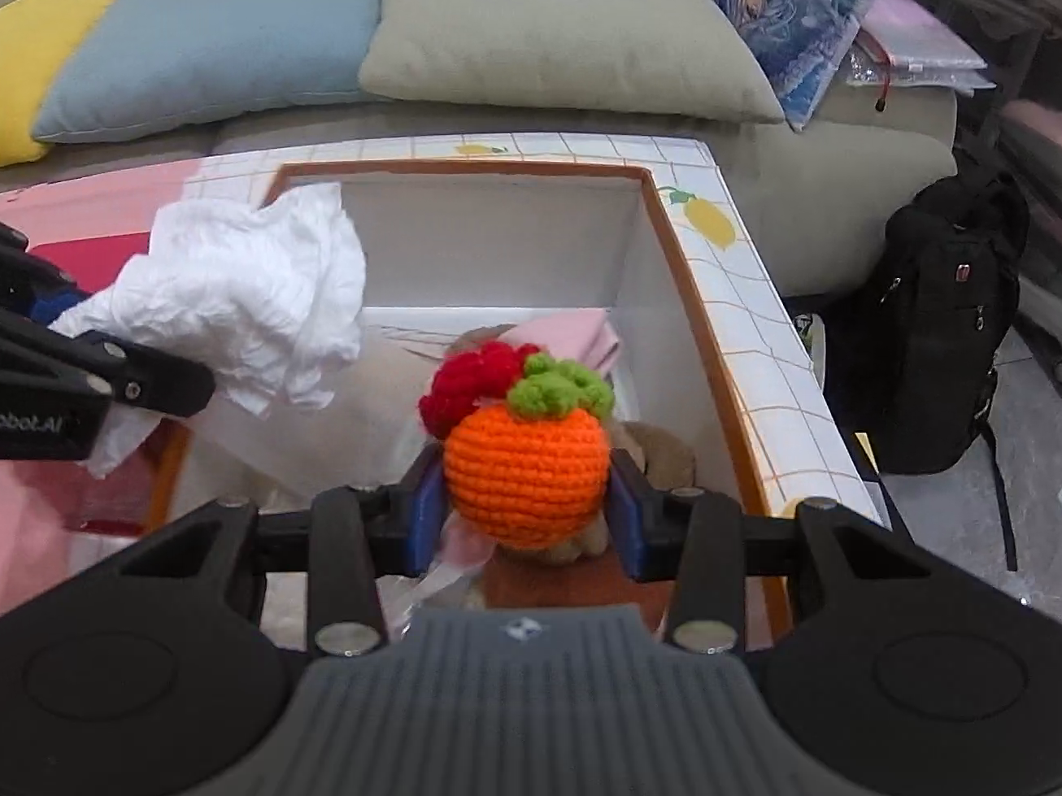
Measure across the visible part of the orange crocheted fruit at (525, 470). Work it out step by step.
Real span ≈ 2.8 cm
Endpoints: (521, 548), (528, 419)
Span in pixels = √((528 - 521)² + (548 - 419)²) = 129 px
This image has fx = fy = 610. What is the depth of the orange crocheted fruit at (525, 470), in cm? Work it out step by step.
Distance = focal length · real span / span in pixels = 610 · 2.8 / 129 = 13.2 cm
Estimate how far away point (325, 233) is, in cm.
19.2
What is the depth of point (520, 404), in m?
0.128
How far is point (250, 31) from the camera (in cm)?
54.4
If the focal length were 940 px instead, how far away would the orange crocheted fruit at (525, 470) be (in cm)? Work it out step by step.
Distance = focal length · real span / span in pixels = 940 · 2.8 / 129 = 20.4 cm
